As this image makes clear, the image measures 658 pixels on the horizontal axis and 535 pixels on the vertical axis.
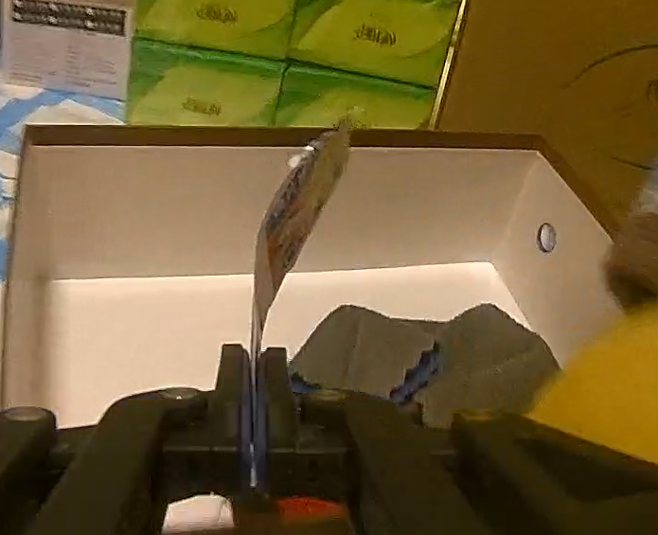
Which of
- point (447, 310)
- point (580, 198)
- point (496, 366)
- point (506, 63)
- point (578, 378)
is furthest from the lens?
point (506, 63)

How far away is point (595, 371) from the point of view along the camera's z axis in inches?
6.47

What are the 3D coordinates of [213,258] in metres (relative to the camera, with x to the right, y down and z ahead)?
(-0.075, -0.006, 0.454)

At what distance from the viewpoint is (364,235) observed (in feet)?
1.57

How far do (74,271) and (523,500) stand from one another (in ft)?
1.32

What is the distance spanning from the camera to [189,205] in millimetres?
421

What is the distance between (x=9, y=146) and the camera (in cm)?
52.6

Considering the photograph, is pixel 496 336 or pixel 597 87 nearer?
pixel 496 336

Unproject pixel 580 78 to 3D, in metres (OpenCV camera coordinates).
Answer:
(0.201, -0.144, 0.520)

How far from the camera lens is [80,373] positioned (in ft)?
1.26

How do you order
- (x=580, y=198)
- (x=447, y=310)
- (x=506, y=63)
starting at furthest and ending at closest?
(x=506, y=63)
(x=447, y=310)
(x=580, y=198)

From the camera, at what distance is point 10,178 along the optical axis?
49.6 centimetres

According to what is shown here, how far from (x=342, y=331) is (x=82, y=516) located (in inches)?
13.99

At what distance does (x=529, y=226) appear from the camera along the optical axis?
48.7cm

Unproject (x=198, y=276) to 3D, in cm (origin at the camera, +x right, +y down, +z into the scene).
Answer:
(-8.6, 0.6, 46.2)

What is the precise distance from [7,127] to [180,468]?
1.748 ft

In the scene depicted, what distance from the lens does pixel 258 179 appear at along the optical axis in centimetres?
42.0

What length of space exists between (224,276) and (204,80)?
0.19 metres

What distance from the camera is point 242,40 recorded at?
551 millimetres

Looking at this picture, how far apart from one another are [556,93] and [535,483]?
0.51 metres

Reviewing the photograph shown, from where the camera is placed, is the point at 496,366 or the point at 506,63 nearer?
the point at 496,366

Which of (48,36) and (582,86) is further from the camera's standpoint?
(48,36)

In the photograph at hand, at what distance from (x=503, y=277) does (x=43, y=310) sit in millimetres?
326
